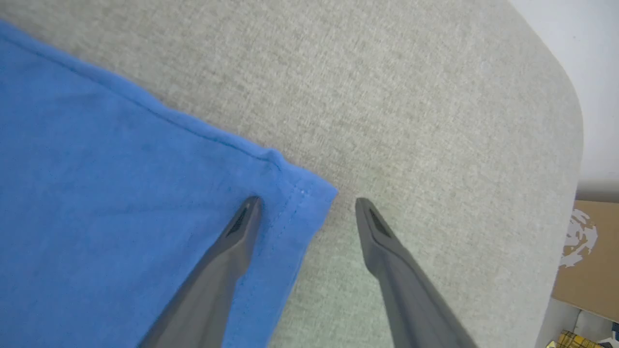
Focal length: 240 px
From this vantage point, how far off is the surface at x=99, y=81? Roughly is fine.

~75 mm

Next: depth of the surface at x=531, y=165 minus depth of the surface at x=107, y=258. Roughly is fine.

~91 mm

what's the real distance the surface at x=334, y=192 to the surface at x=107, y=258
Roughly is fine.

~84 mm

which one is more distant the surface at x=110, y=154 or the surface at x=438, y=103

The surface at x=438, y=103

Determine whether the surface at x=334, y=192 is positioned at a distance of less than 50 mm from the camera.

Nope

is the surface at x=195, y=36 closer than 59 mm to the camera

Nope

